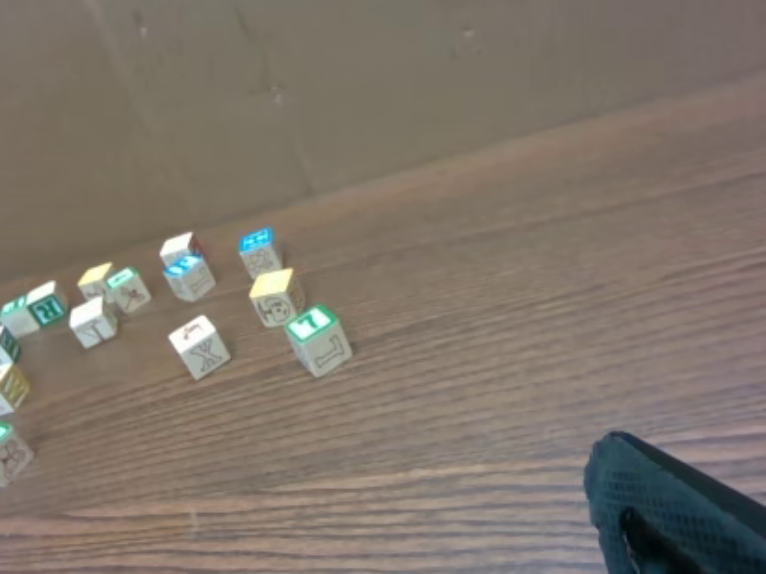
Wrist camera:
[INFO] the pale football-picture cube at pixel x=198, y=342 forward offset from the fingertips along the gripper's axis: 290mm.
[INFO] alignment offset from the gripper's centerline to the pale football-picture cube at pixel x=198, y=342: 76mm left, 174mm down.
